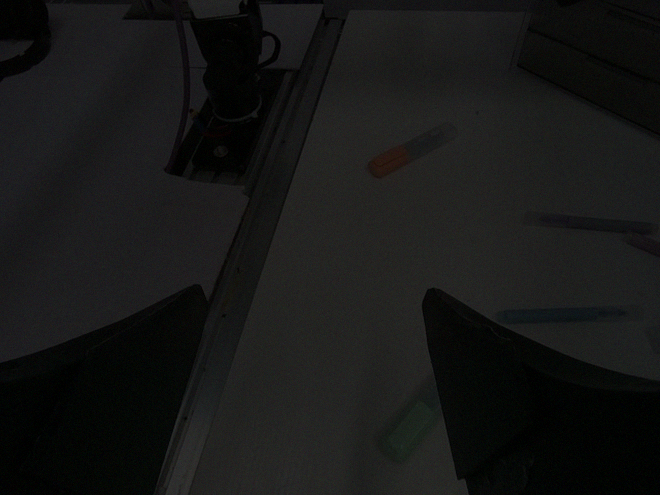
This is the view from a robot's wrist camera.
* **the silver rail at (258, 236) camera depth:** 442 mm.
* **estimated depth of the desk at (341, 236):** 420 mm.
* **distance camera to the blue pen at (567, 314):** 344 mm.
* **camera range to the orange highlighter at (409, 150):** 464 mm.
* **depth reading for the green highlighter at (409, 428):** 300 mm.
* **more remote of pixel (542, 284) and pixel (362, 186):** Pixel (362, 186).
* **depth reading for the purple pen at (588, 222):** 391 mm.
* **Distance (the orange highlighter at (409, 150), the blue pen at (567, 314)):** 237 mm.
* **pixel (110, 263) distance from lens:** 427 mm.
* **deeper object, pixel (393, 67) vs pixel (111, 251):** Pixel (393, 67).
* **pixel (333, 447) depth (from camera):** 310 mm.
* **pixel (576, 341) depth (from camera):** 338 mm.
